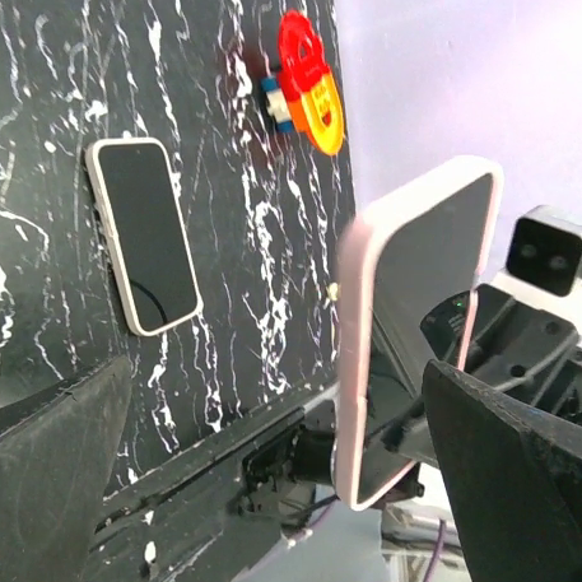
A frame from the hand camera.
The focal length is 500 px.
> Euclidean distance, fingertips → the pink-cased phone?
[A] 84 millimetres
[B] 46 millimetres
B
